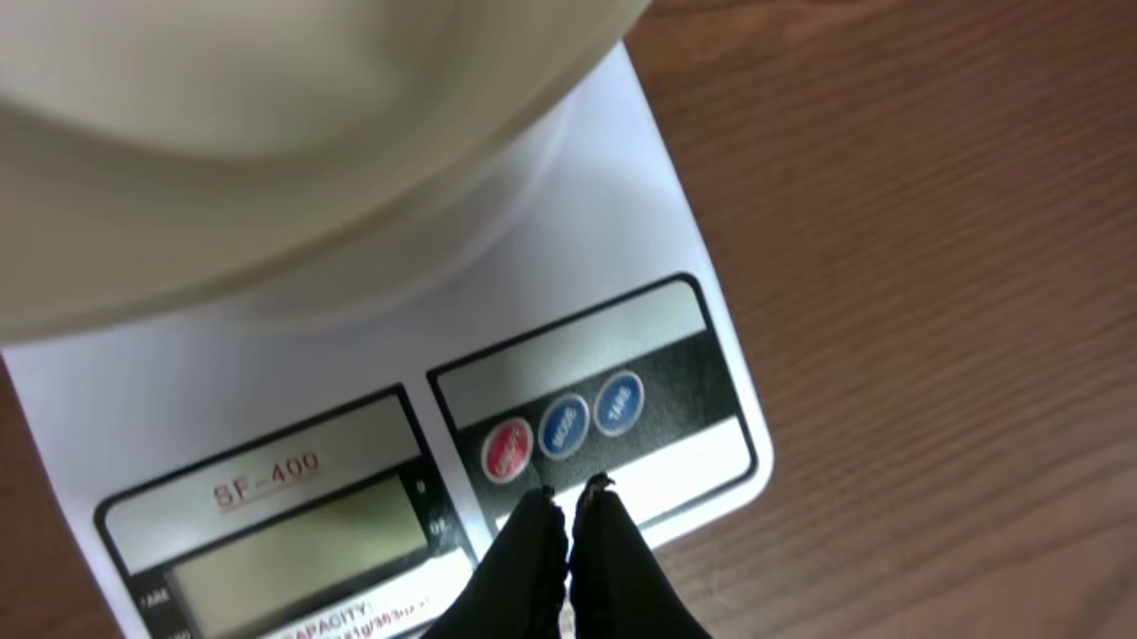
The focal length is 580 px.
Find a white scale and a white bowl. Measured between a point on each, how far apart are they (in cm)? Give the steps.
White scale: at (294, 469), depth ≈ 12.5 cm
White bowl: at (231, 130), depth ≈ 11.3 cm
Offset in the image plane ≈ 7.0 cm
Depth offset = 12.5 - 11.3 = 1.2 cm
Straight-line distance = √(offset in the image plane² + depth offset²) = √(7.0² + 1.2²) = 7.1 cm
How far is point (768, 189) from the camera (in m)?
0.169
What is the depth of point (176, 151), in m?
0.109
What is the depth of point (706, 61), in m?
0.170
